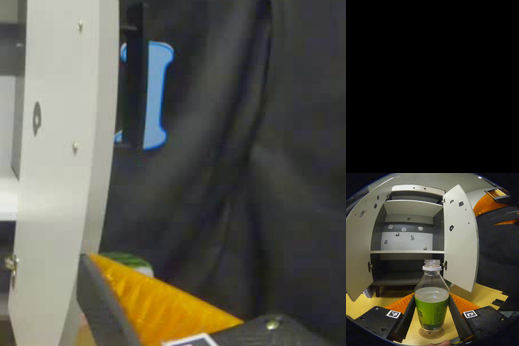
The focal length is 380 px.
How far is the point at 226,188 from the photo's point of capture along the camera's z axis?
1.27m

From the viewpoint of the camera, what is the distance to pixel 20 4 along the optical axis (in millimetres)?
612

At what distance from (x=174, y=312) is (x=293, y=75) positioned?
1152 mm

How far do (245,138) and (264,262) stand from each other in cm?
47.2

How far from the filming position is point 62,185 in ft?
1.00

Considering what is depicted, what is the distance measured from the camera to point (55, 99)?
322mm

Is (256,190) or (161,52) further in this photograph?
(256,190)

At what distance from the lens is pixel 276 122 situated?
1.20 meters

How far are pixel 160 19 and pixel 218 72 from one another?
0.841 feet

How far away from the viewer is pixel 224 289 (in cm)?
134.9

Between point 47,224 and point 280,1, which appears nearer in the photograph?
point 47,224

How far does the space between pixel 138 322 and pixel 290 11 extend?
1.24 metres

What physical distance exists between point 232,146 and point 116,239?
49.2 centimetres

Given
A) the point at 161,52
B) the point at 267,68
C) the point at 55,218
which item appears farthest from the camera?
the point at 267,68

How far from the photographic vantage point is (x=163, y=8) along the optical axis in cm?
94.7

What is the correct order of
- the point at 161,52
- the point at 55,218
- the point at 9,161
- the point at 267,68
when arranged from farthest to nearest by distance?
the point at 267,68, the point at 161,52, the point at 9,161, the point at 55,218

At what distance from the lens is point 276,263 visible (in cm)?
120.8

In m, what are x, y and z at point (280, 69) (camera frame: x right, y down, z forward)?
(0.384, -0.345, 1.165)

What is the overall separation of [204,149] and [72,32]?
35.45 inches

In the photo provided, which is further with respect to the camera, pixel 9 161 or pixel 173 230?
pixel 173 230

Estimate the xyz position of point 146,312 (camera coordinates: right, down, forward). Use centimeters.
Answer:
(-0.4, 5.4, 12.3)

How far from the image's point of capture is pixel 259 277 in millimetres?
1254

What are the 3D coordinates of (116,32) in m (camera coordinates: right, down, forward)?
(-0.034, -0.108, 0.238)
